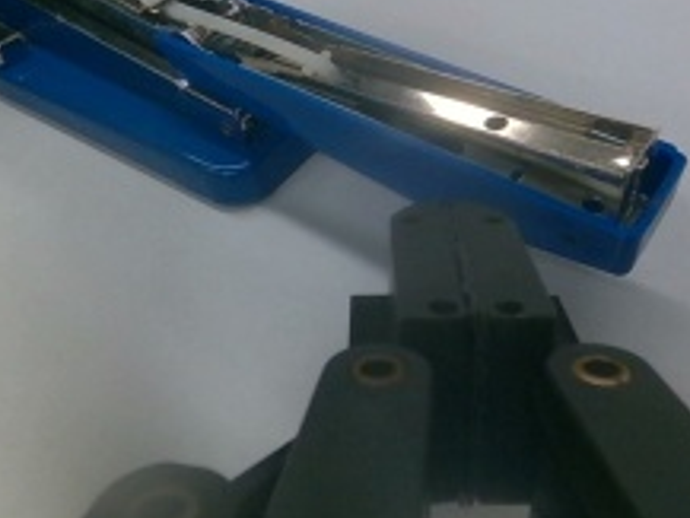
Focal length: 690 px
1. The surface at 453,87 is how far from the camera? Give it in centimeters. Digits only.
13.0
2. What's the distance between the surface at 453,87 and the surface at 357,176? Give it in centimeters. Digits only.
4.4
3. Need depth of the surface at 4,274 from the camera. Give it in centimeters. Digits only.
16.0
